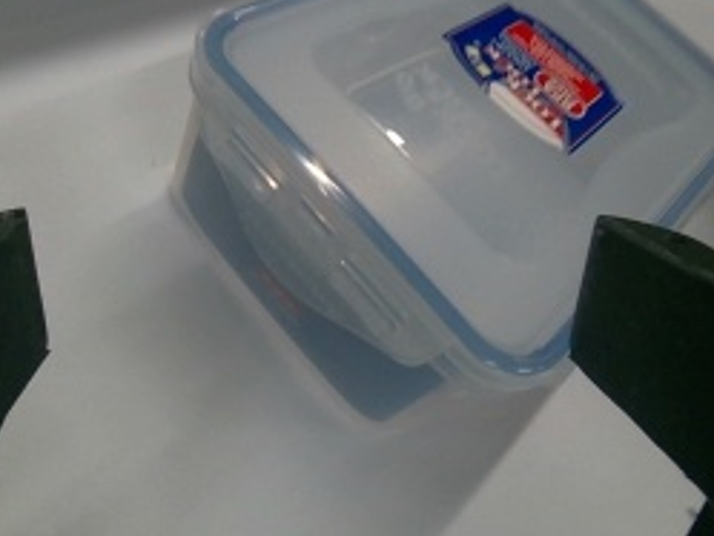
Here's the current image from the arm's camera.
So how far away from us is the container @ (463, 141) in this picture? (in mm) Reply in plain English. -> Roughly 168 mm from the viewpoint.
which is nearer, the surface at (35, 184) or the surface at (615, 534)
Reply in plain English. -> Closer: the surface at (35, 184)
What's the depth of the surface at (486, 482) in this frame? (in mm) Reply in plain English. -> I'd say 205 mm.
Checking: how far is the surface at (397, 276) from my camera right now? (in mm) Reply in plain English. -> About 142 mm from the camera.
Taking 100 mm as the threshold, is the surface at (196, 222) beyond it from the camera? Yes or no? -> yes
